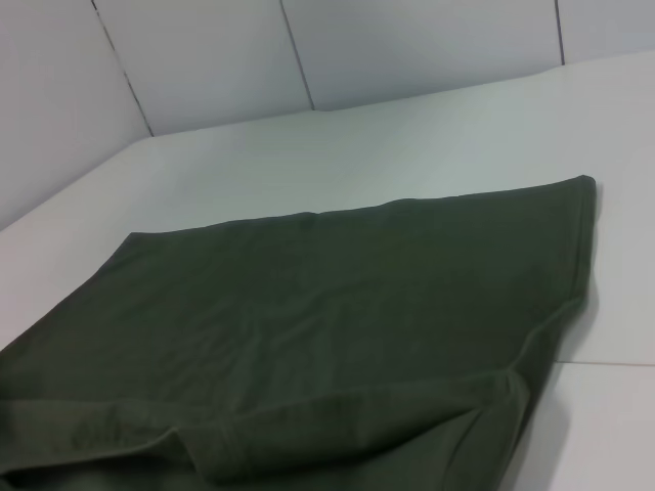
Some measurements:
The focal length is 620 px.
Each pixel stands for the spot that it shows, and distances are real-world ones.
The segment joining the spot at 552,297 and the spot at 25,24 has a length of 949 millimeters.
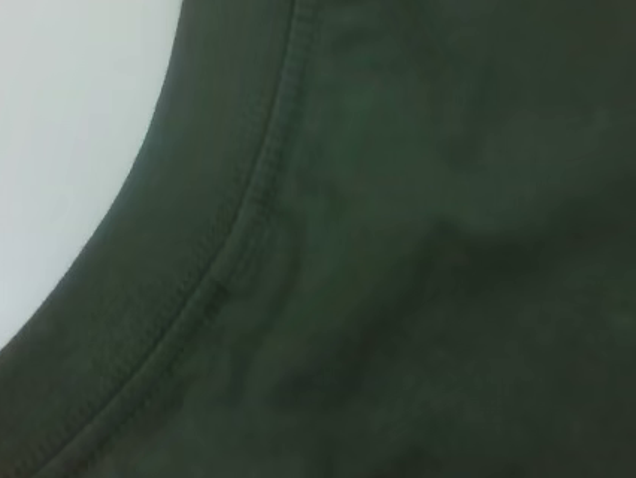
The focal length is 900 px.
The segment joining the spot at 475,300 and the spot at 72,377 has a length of 83 millimeters.
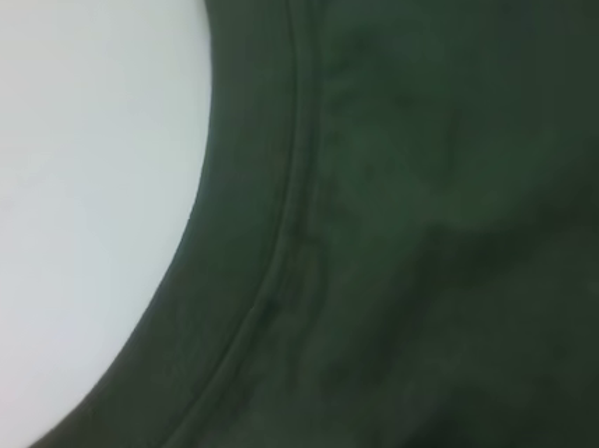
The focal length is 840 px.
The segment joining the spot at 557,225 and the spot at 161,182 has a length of 105 millimeters.
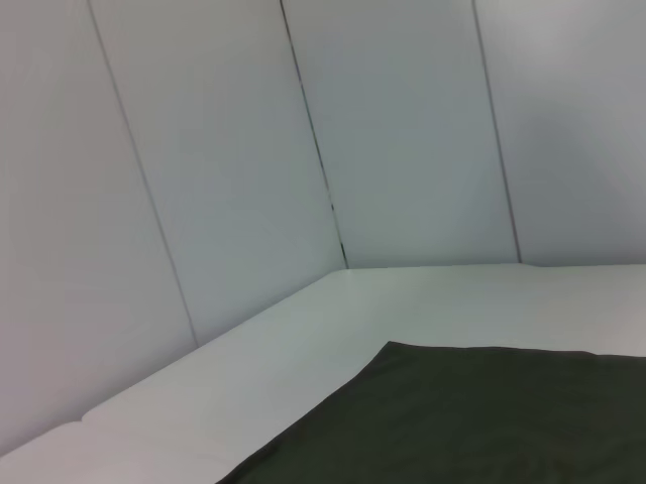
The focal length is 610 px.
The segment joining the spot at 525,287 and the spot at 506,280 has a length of 51 millimeters.
